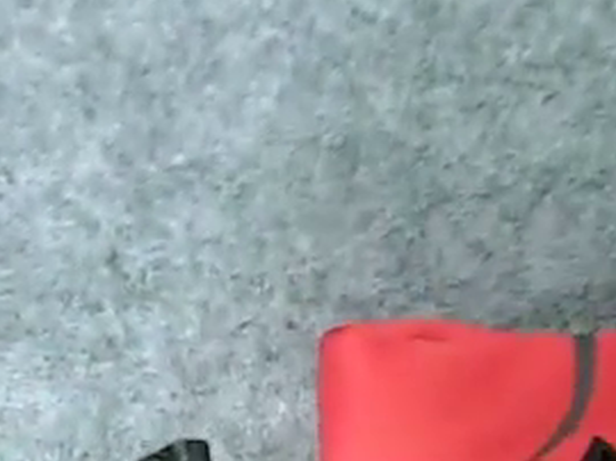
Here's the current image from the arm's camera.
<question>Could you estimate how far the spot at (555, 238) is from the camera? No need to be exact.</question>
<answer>About 15 centimeters.</answer>
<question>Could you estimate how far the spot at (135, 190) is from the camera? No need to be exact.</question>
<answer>About 15 centimeters.</answer>
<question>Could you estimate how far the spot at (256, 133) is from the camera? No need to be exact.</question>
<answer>About 15 centimeters.</answer>
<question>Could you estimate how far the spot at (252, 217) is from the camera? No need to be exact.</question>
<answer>About 15 centimeters.</answer>
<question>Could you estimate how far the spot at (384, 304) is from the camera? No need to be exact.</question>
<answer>About 15 centimeters.</answer>
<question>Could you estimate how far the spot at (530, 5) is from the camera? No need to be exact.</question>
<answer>About 15 centimeters.</answer>
